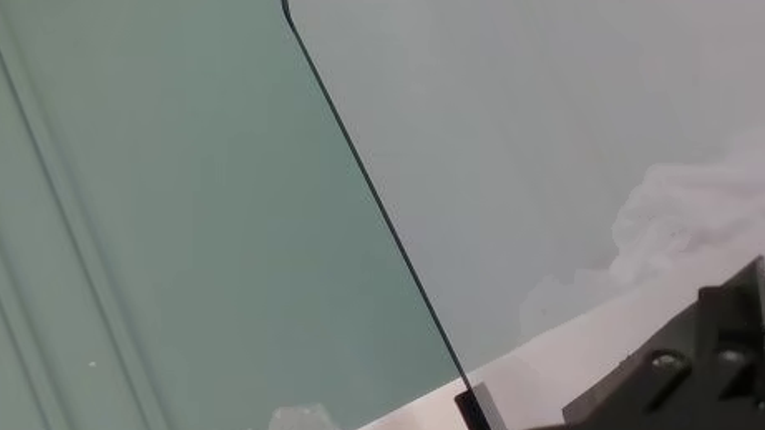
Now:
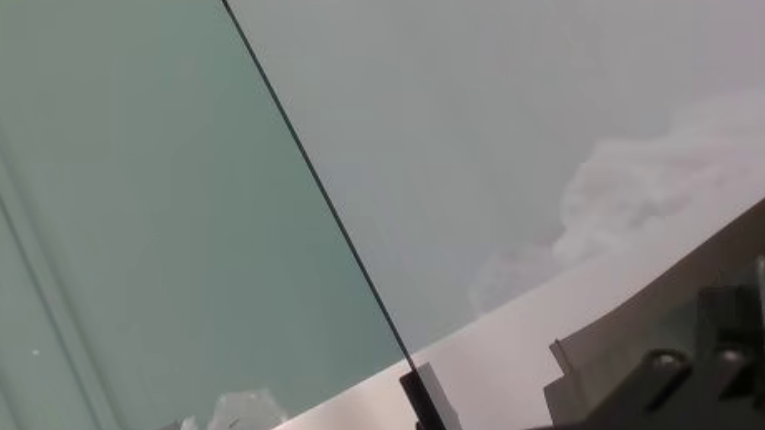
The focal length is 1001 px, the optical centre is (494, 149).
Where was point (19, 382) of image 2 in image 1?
[76, 393]
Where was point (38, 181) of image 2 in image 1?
[101, 196]
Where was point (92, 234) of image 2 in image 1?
[151, 249]
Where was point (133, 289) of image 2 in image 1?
[189, 304]
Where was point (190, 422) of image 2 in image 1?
out of view
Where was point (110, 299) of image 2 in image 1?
[167, 313]
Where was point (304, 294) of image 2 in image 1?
[356, 313]
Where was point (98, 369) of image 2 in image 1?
[154, 382]
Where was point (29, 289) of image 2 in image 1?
[89, 302]
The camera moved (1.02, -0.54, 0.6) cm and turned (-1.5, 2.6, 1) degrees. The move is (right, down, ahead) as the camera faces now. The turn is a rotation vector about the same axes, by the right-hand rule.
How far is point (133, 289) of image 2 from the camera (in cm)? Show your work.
Match in image 1: (189, 304)
Lens distortion: small
Corrected for the turn = (189, 304) rotated by (1.5, -2.6, -1) degrees = (142, 285)
Shift in x = 142 − 133 = 9 px, too small to triangulate
Depth ≈ 146.1 cm
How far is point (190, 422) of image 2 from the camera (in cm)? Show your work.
Match in image 1: out of view, so can't triangulate
Depth ≈ 104.2 cm
